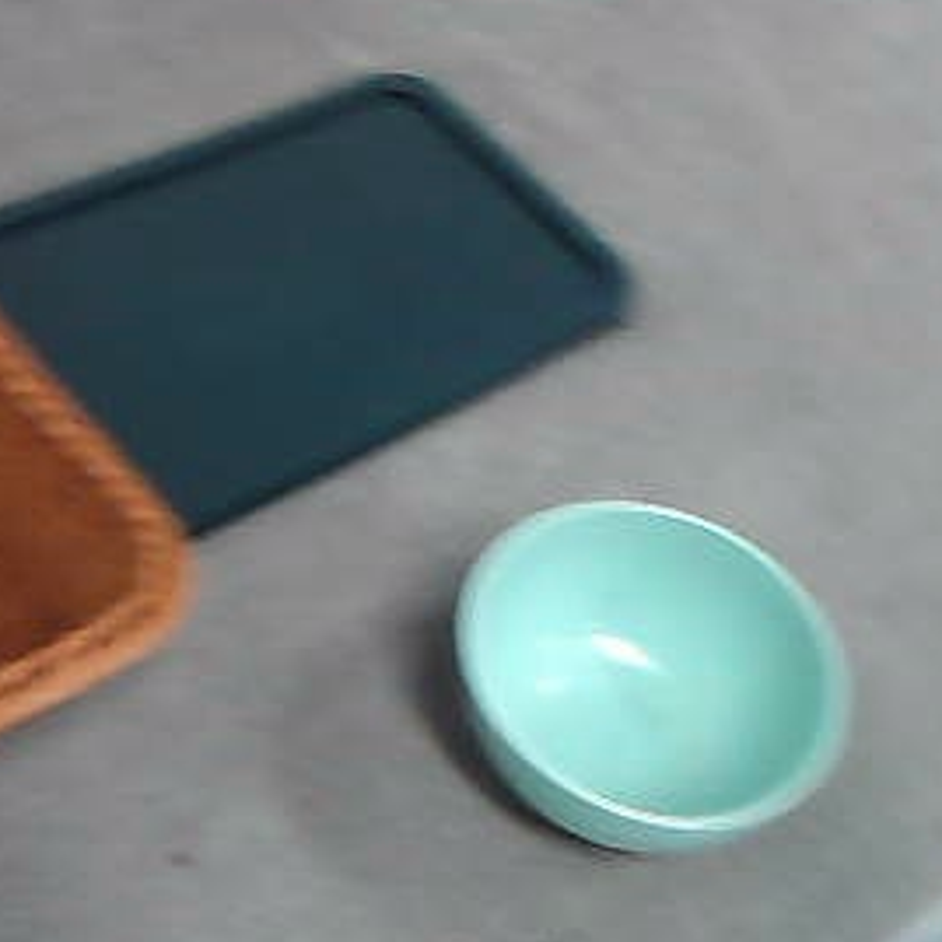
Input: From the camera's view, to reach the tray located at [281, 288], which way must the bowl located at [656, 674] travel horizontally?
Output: left
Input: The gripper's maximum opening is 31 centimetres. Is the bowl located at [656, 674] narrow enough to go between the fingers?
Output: Yes.
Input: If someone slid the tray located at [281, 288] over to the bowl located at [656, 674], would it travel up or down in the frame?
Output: down
